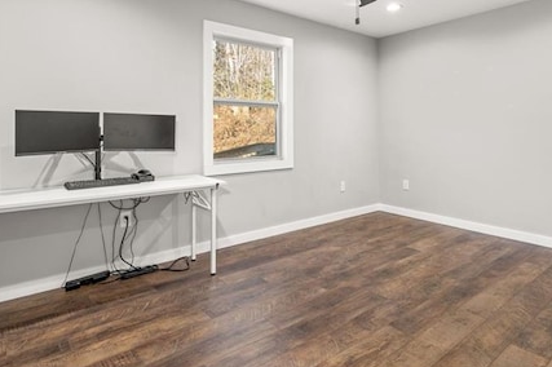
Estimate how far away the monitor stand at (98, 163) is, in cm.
276.6
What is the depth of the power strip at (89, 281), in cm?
278.9
